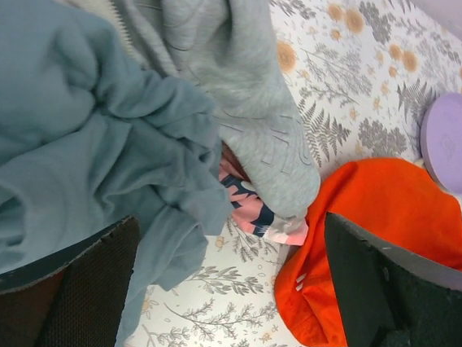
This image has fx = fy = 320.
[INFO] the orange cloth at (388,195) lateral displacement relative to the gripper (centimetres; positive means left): -21
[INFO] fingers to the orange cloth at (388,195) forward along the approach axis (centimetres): 19
